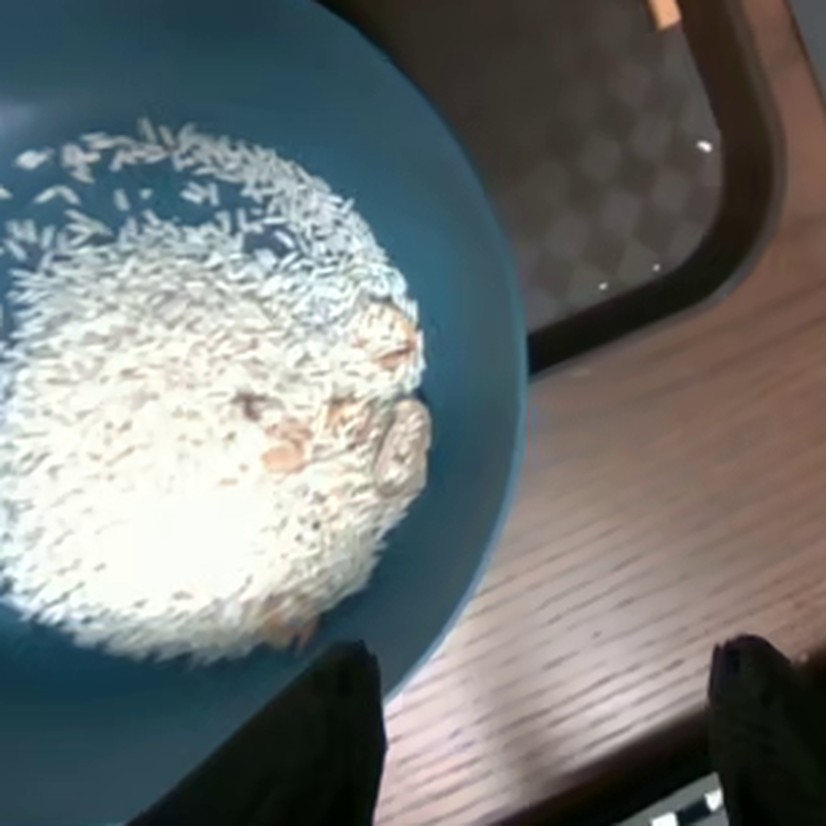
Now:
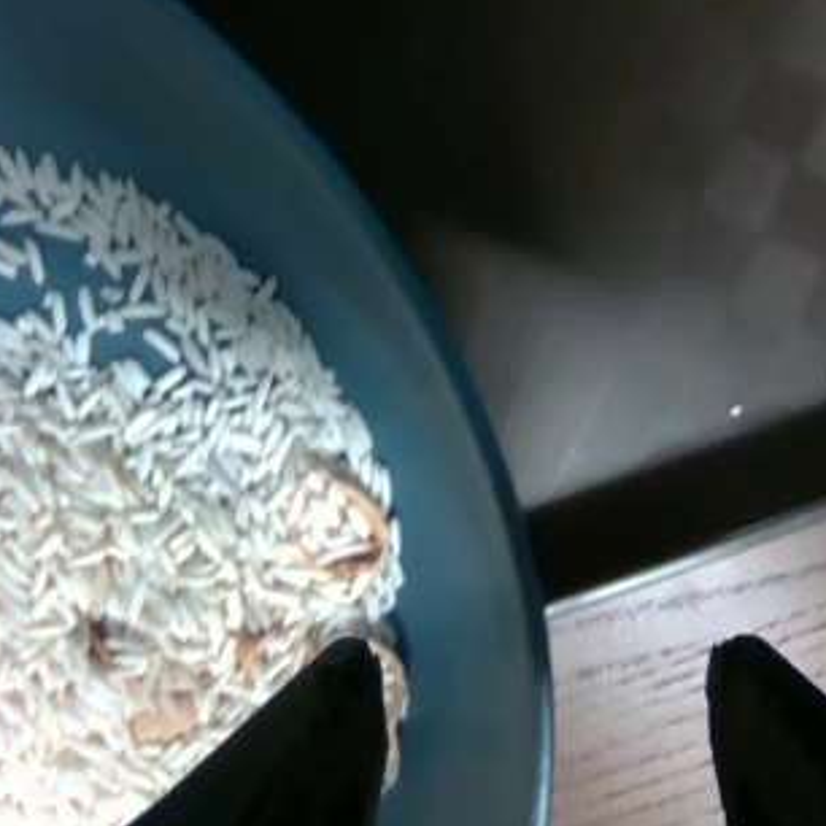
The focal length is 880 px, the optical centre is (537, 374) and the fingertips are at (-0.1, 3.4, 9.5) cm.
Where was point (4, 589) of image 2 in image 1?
[193, 376]
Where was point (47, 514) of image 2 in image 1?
[221, 330]
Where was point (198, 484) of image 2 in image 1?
[305, 317]
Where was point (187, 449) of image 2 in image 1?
[298, 297]
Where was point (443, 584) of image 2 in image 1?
[453, 369]
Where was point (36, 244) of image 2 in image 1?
[214, 184]
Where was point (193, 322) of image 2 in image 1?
[302, 226]
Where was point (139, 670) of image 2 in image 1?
[273, 421]
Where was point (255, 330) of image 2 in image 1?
[338, 229]
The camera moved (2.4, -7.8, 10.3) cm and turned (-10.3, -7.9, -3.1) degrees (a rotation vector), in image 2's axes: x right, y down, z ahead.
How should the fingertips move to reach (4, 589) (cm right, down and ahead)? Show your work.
Same point in image 1: (193, 376)
Lens distortion: small
Corrected for the turn = (193, 376) rotated by (10.3, 7.9, 3.1) degrees = (327, 204)
Disparity in y = 204 - 589 = -385 px
Pixels from centre = 204 - 374 = -170 px
Depth = (focal length * move down - pixels from centre * move ahead) / disparity = (880 * (-7.8) - (-170) * 10.3) / (-385) = (-6864 - (-1751)) / (-385) = -5113 / (-385) = 13.3 cm
Right of the camera: about -8.2 cm
Down from the camera: about 3.3 cm
Offset = (right, down, depth) - fingertips = (-8.2, 3.3, 13.3) - (-0.1, 3.4, 9.5) = (-8.1, -0.1, 3.8) cm
Would the fingertips close on that exact spot? no
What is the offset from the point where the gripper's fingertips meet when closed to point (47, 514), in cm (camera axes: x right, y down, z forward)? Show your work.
Same point in image 1: (221, 330)
Lens distortion: small
Corrected for the turn = (221, 330) rotated by (10.3, 7.9, 3.1) degrees = (353, 159)
Disparity in y = 159 - 514 = -355 px
Pixels from centre = 159 - 374 = -215 px
Depth = (focal length * move down - pixels from centre * move ahead) / disparity = (880 * (-7.8) - (-215) * 10.3) / (-355) = (-6864 - (-2214.5)) / (-355) = -4649.5 / (-355) = 13.1 cm
Right of the camera = (x - centre x) * depth / focal length = (47 - 537) * 13.1 / 880 = -7.3 cm
Down from the camera = (y - centre y) * depth / focal length = (514 - 374) * 13.1 / 880 = 2.1 cm
Offset = (right, down, depth) - fingertips = (-7.3, 2.1, 13.1) - (-0.1, 3.4, 9.5) = (-7.2, -1.3, 3.6) cm
Would the fingertips close on that exact spot? no
